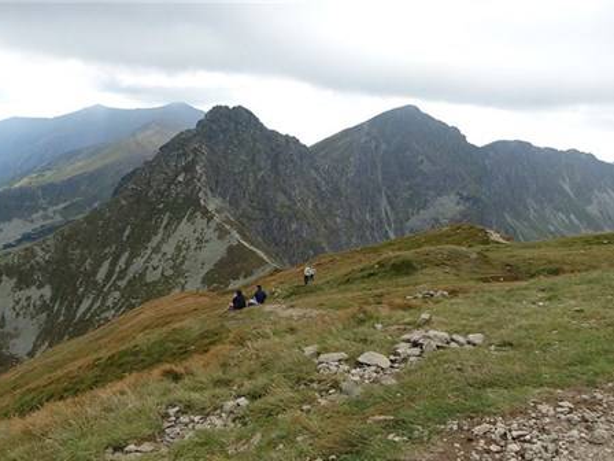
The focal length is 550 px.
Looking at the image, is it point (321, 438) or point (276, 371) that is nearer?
point (321, 438)

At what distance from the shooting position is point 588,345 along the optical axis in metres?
17.9

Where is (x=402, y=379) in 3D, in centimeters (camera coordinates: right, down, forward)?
(274, 430, 1597)

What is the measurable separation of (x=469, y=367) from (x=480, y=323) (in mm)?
6362

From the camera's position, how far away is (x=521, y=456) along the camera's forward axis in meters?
11.5

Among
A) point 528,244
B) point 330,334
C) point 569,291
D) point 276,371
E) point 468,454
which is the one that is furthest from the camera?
point 528,244

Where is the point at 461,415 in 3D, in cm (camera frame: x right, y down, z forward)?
(370, 444, 1336)

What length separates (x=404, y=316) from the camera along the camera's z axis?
24891mm

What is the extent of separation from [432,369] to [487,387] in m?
1.77

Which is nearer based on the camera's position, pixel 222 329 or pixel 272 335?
pixel 272 335

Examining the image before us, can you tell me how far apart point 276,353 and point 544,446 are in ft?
34.9

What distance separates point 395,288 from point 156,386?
25.0m

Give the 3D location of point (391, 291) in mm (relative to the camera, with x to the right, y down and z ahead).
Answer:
(6017, 4383, 39623)

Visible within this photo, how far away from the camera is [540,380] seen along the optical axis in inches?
596

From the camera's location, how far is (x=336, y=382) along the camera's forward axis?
16.7 meters

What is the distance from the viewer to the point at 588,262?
48.1 meters

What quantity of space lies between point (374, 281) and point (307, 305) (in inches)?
498

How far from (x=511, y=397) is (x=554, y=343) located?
17.8ft

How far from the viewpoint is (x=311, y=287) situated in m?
51.3

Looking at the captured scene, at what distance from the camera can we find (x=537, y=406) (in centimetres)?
1354

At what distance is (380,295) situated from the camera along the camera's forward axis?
37776 millimetres

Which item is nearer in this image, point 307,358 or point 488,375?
point 488,375

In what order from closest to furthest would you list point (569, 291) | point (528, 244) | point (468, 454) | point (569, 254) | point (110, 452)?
point (468, 454) < point (110, 452) < point (569, 291) < point (569, 254) < point (528, 244)
